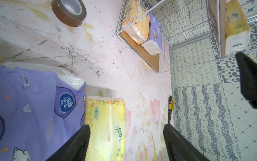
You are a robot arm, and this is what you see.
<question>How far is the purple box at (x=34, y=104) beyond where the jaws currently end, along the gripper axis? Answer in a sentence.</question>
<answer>Projected onto the approach axis, the distance from the fingertips to the purple box at (x=34, y=104) comes to 1.8 cm.</answer>
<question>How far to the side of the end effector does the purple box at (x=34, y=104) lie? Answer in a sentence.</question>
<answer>The off-center distance of the purple box at (x=34, y=104) from the gripper centerline is 10.7 cm left.</answer>
